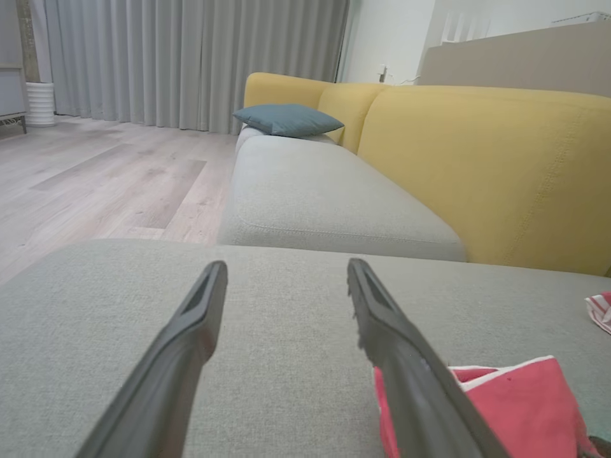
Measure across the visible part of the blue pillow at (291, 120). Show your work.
True size ≈ 55.8 cm
Edge pixels: (240, 120), (338, 120)
Size in the image = 338 − 240 = 98 px
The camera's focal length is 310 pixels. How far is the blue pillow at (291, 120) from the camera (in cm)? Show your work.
Depth = focal length × true size ÷ size in the image = 310 × 55.8 ÷ 98 = 176.5 cm
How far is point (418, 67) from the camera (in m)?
1.68
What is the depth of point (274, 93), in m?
2.69
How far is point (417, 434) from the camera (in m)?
0.06
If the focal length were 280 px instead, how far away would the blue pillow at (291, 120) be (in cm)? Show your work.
Depth = focal length × true size ÷ size in the image = 280 × 55.8 ÷ 98 = 159.4 cm
